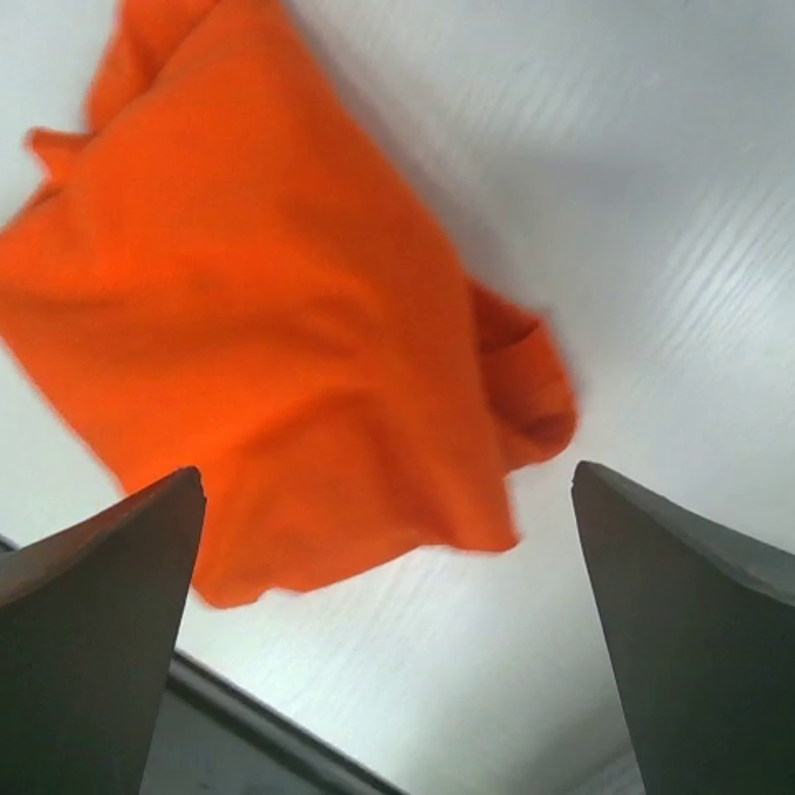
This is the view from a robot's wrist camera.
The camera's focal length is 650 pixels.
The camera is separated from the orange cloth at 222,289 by 24 centimetres.
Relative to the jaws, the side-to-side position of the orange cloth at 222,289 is 6 centimetres left.
